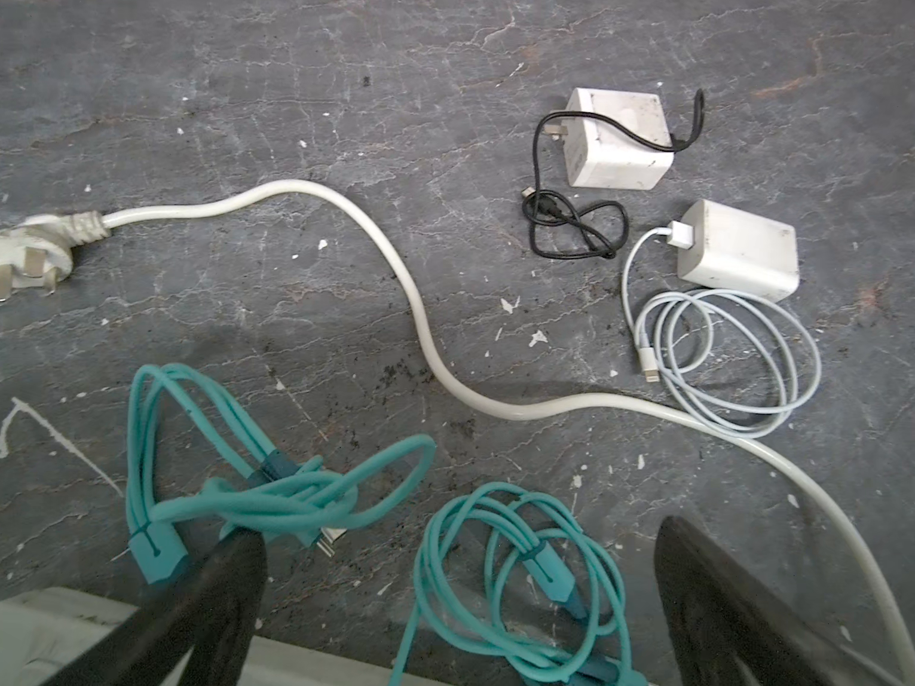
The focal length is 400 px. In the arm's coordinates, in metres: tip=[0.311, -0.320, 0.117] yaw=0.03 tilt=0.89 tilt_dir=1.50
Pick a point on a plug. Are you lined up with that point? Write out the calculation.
Plug: at (21, 256)
Spot straight below the gripper: (432, 532)
Gap right in the image ≈ -0.197 m
Gap up in the image ≈ 0.111 m
Image right, in the arm's axes = (cos(yaw), sin(yaw)) = (cos(0.03), sin(0.03)) = (1.000, 0.030)
Image up, in the arm's axes = (-sin(yaw), cos(yaw)) = (-0.030, 1.000)
Move = gap right · image right + gap up · image up = -0.197 · (1.000, 0.030) + 0.111 · (-0.030, 1.000) = (-0.200, 0.105) m
Target = tip + move = (0.311, -0.320) + (-0.200, 0.105) = (0.111, -0.215) m
Distance to move = √((-0.200)² + 0.105²) = 0.226 m
Lined up (within 0.02 m)? 0.226 ≥ 0.02, so no
